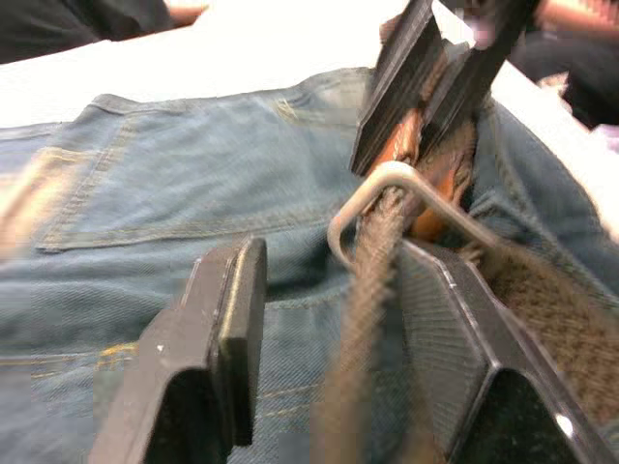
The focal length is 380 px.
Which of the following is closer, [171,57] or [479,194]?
[479,194]

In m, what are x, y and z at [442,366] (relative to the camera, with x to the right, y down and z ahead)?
(0.025, 0.025, 0.070)

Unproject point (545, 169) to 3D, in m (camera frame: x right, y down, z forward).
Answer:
(0.108, -0.028, 0.170)

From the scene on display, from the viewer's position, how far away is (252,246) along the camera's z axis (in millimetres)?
86

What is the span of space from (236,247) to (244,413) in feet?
0.110

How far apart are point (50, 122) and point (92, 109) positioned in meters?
0.054

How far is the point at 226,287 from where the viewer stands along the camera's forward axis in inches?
2.75

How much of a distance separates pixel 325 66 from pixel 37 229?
0.841ft

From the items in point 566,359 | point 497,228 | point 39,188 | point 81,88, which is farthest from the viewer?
point 81,88

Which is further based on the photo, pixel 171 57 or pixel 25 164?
pixel 171 57

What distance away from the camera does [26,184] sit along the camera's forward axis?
0.256m

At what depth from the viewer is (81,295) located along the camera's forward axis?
0.535 ft

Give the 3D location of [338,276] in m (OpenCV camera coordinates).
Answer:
(0.013, 0.019, 0.158)

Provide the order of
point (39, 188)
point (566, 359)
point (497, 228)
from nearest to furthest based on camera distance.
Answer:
point (566, 359)
point (497, 228)
point (39, 188)

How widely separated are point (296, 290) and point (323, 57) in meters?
0.273

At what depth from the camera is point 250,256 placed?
81 millimetres

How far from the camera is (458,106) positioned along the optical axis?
0.111 meters

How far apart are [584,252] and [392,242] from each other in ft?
0.303

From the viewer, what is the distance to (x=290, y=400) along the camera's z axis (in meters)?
0.121

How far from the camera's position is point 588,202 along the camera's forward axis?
15.7 cm

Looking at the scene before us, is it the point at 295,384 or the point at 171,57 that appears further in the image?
the point at 171,57

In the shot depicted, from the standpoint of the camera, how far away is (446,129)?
11.3cm

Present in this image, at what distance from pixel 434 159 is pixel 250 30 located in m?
0.406
